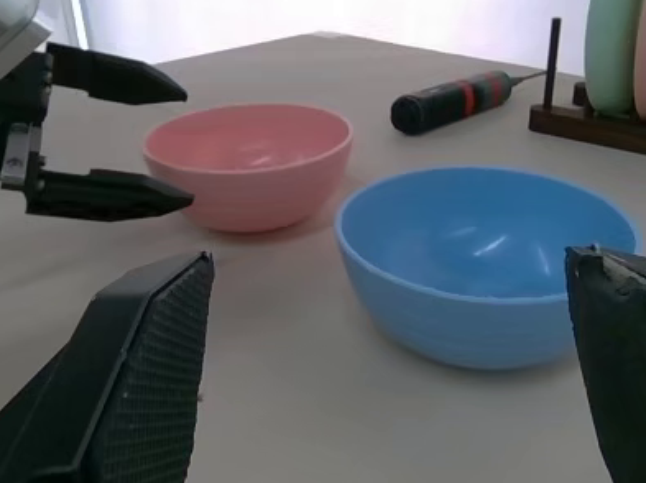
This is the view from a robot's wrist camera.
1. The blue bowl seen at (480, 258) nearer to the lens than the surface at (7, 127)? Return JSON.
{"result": false}
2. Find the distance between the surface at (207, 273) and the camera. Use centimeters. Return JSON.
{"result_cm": 10.3}
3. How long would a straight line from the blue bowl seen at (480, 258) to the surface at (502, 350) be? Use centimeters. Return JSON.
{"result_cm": 9.5}
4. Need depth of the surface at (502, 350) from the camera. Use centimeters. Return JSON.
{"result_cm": 25.8}
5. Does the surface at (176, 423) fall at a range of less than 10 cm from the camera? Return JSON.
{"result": true}
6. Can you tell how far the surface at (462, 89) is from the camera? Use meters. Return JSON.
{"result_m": 0.581}
